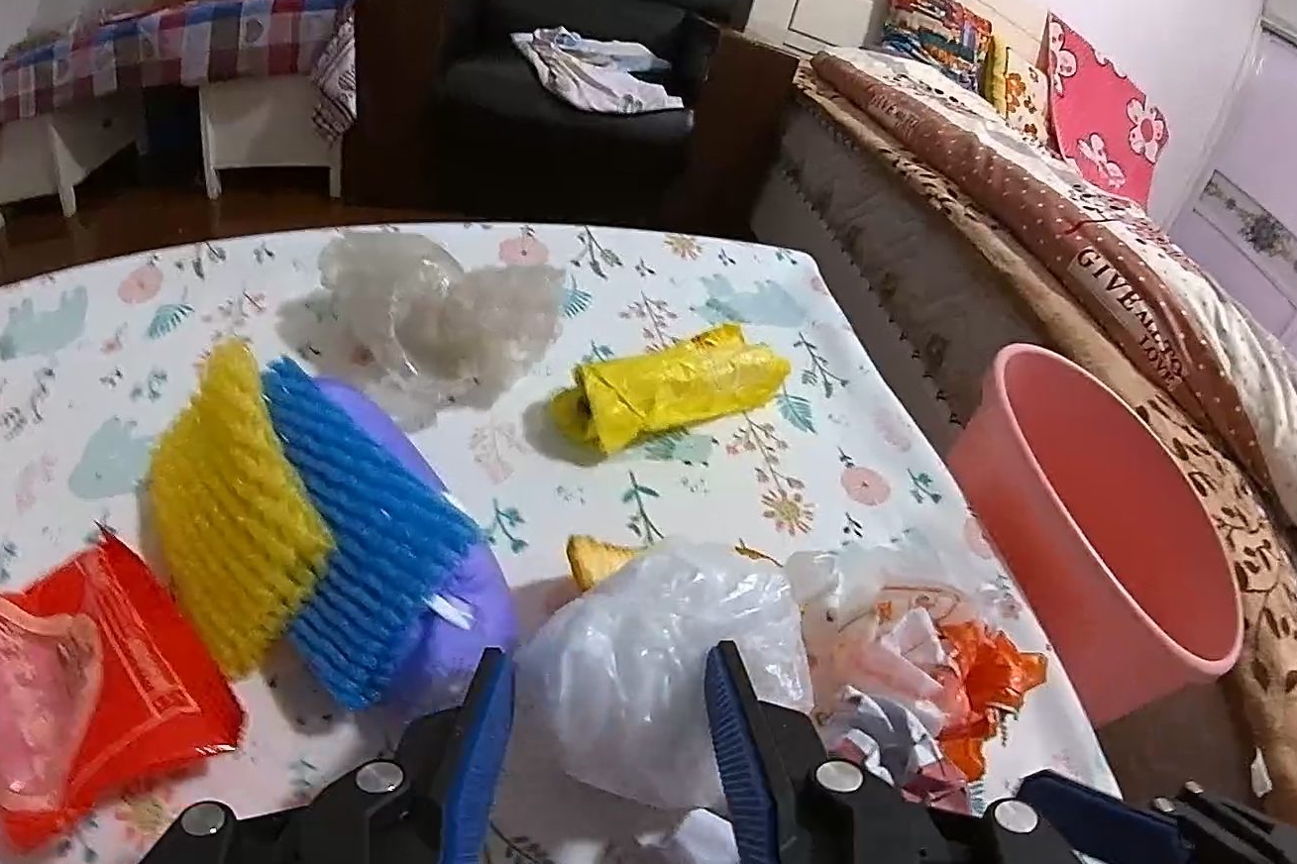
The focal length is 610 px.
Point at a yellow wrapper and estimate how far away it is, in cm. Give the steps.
Position in the image: (676, 387)
Edge pixels: (656, 350), (681, 430)
Size in the image = sqrt((681 - 656)^2 + (430 - 350)^2) = 84 px
Real size ≈ 2.9 cm
Depth = focal length * real size / size in the image = 610 * 2.9 / 84 = 21.1 cm
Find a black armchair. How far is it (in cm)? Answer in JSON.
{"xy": [588, 31], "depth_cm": 119.3}
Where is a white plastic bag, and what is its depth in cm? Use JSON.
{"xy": [657, 645], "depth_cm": 11.7}
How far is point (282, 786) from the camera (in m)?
0.121
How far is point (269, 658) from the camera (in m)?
0.140
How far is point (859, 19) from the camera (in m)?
1.247
